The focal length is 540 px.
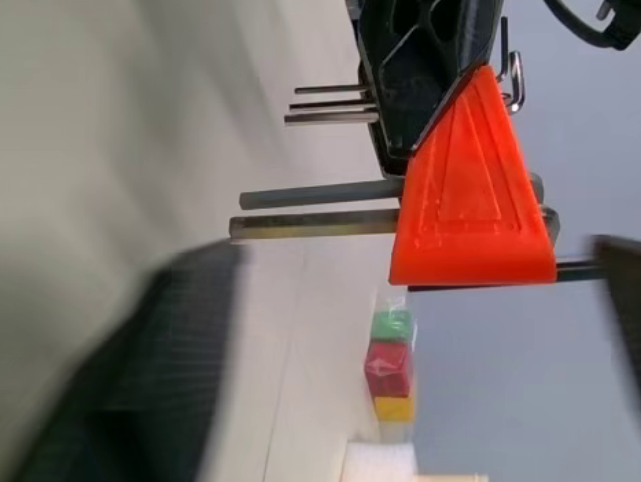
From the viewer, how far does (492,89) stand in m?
0.106

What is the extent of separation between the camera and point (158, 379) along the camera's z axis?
0.067 m

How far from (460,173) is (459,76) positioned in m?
0.018

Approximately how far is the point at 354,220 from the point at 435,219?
0.023 m

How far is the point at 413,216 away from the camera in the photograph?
10.3 cm

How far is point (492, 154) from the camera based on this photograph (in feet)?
0.340

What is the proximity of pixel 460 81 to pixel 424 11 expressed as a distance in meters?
0.015

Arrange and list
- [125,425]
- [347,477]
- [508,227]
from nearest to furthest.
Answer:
[125,425]
[508,227]
[347,477]

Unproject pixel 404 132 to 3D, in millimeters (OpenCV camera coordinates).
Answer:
(17, -22, 107)

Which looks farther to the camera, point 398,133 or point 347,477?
point 347,477

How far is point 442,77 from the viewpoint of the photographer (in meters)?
0.103

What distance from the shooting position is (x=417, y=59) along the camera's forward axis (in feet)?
0.339

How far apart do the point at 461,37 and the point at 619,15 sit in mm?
86

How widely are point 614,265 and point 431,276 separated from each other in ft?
0.102

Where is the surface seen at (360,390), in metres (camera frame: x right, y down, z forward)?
(0.039, 0.145, 0.528)

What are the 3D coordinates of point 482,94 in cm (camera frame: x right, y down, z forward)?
(3.2, -2.9, 10.5)

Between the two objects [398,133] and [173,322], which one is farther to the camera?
[398,133]

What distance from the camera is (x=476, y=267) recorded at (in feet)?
0.323

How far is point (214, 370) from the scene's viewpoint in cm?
8.4

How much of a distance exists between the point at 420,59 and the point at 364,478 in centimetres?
40.9

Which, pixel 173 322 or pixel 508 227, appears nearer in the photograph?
pixel 173 322

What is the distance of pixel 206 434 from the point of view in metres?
0.080

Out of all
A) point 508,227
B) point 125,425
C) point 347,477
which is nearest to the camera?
point 125,425
